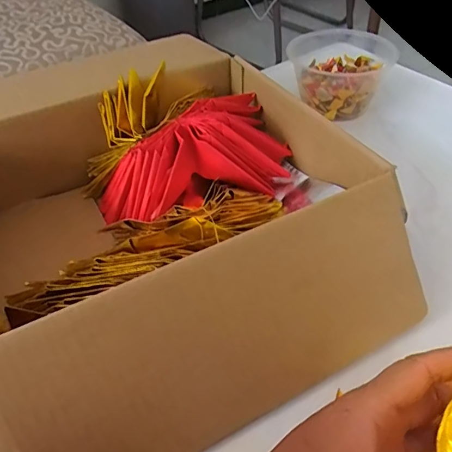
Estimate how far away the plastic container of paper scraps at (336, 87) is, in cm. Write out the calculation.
Edges: (286, 53), (399, 53)
Physical size ~ 15.6 cm
Size in the image = 399 - 286 = 113 px
Focal length ~ 440 px
Depth = focal length * physical size / size in the image = 440 * 15.6 / 113 = 60.7 cm
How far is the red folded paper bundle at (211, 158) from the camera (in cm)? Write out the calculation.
Edges: (101, 196), (290, 154)
Physical size ~ 19.6 cm
Size in the image = sqrt((290 - 101)**2 + (196 - 154)**2) = 194 px
Depth = focal length * physical size / size in the image = 440 * 19.6 / 194 = 44.5 cm
